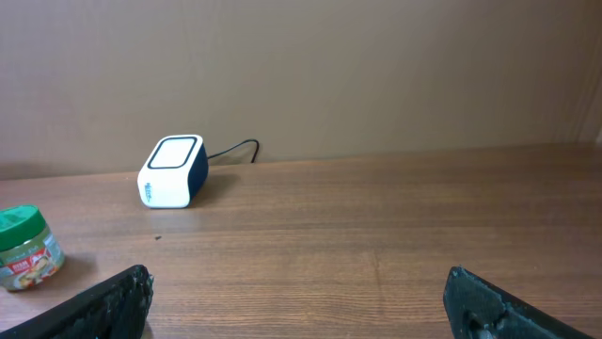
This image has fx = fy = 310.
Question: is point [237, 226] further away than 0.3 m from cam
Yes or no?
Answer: yes

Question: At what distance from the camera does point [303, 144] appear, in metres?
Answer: 0.635 m

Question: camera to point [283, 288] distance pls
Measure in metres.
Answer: 0.334 m

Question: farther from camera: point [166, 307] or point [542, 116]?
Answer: point [542, 116]

